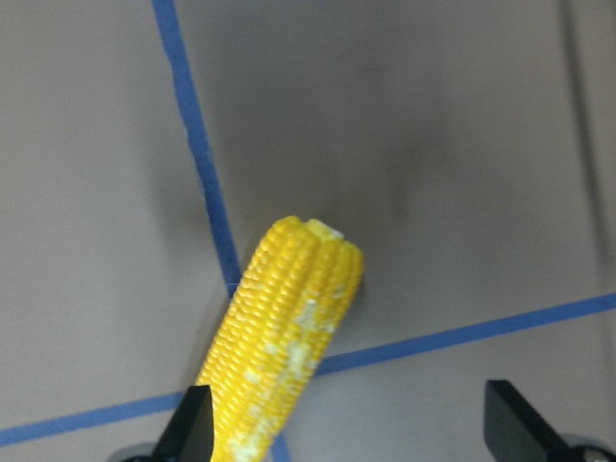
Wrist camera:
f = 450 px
Q: For the fingertips to meet the corn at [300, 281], what sideways, vertical and forward/back shift is required? Roughly is fine. Use a full sentence.
A: Using the gripper's own axes, the move from the fingertips to the corn is 2 centimeters to the left, 3 centimeters up and 4 centimeters forward.
